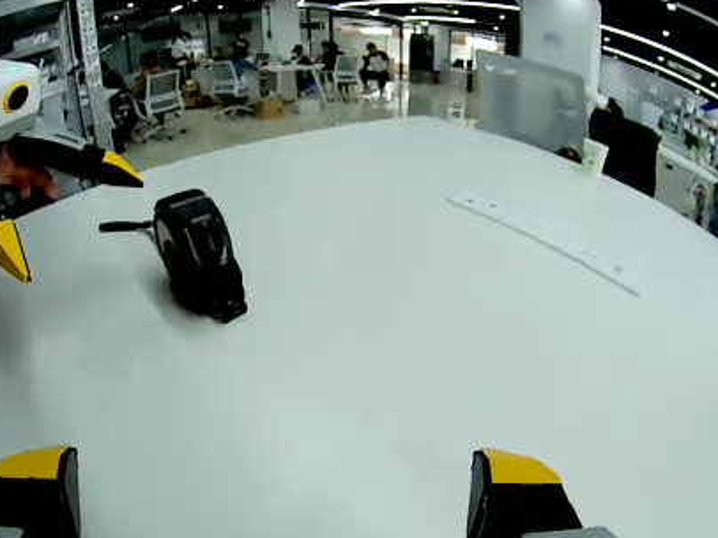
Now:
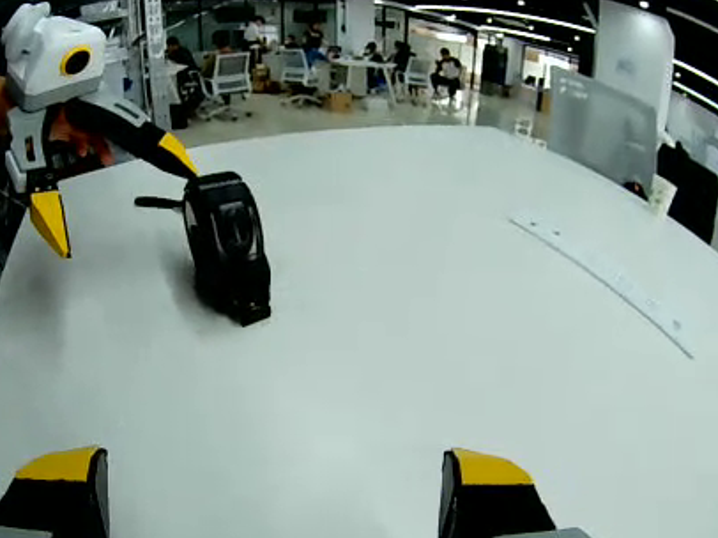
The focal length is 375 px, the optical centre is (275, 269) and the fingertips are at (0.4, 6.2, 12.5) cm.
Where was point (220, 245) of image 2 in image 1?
[196, 254]
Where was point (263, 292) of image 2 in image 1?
[239, 291]
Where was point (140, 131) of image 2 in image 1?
[83, 154]
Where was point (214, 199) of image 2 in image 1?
[185, 214]
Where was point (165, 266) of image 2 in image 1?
[140, 280]
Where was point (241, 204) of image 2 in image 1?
[209, 216]
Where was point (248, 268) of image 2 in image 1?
[222, 272]
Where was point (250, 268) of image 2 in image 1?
[224, 271]
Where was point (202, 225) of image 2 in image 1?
[177, 239]
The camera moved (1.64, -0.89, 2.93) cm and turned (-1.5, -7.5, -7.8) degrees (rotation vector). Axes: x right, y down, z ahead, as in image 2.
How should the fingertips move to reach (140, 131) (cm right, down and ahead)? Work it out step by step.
Same point in image 1: (83, 154)
Lens distortion: too large to triangulate
Depth ≈ 27.3 cm
Right of the camera ≈ -10.9 cm
Down from the camera ≈ -11.1 cm
Offset = (right, down, depth) − fingertips = (-10.9, -11.1, 27.3) − (0.4, 6.2, 12.5) = (-11.3, -17.3, 14.8) cm
Between the fingers? no
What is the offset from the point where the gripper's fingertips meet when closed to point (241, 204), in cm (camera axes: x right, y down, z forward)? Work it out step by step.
Same point in image 1: (209, 216)
Lens distortion: small
With the camera's turn undone = (209, 216) rotated by (1.5, 7.5, 7.8) degrees = (267, 202)
Parallax in x = 267 − 241 = 26 px
Pixels from centre = 267 − 275 = -8 px
Depth = (focal length × move right − pixels from centre × move ahead) ÷ parallax = (375 × 1.64 − (-8) × 2.93) ÷ 26 = (615 − (-23.44)) ÷ 26 = 638.44 ÷ 26 = 24.6 cm
Right of the camera = (x − centre x) × depth ÷ focal length = (241 − 275) × 24.6 ÷ 375 = -2.2 cm
Down from the camera = (y − centre y) × depth ÷ focal length = (204 − 269) × 24.6 ÷ 375 = -4.3 cm
Offset = (right, down, depth) − fingertips = (-2.2, -4.3, 24.6) − (0.4, 6.2, 12.5) = (-2.6, -10.5, 12.1) cm
Between the fingers? no
